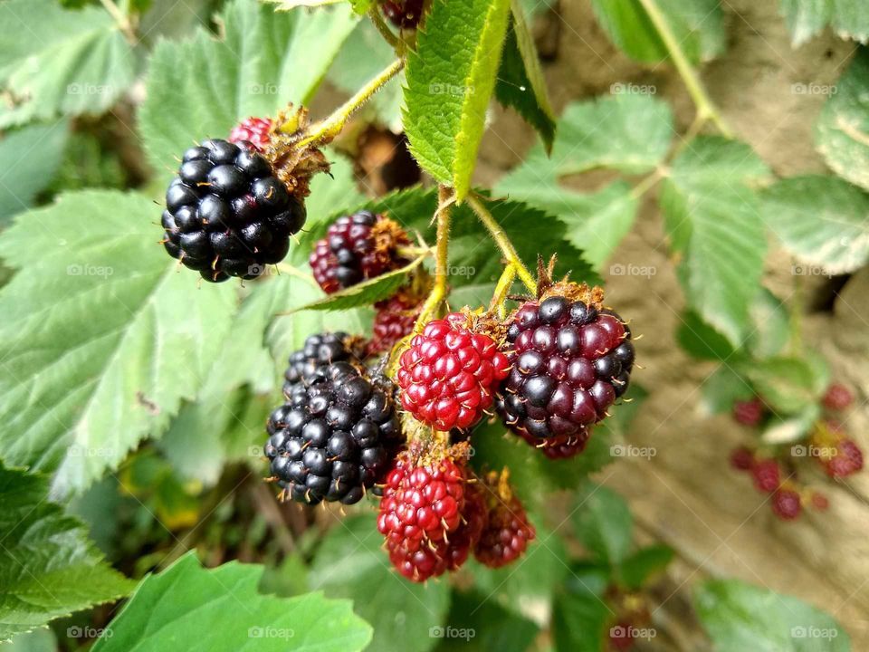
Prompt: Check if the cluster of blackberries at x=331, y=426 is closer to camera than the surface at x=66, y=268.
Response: yes

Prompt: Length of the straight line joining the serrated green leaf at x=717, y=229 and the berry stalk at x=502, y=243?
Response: 7.3 cm

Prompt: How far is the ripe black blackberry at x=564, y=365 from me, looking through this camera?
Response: 10.0 cm

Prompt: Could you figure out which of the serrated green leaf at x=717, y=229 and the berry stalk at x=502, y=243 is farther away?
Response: the serrated green leaf

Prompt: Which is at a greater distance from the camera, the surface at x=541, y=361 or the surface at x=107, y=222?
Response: the surface at x=107, y=222

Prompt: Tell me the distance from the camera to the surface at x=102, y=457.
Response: 14.0 cm

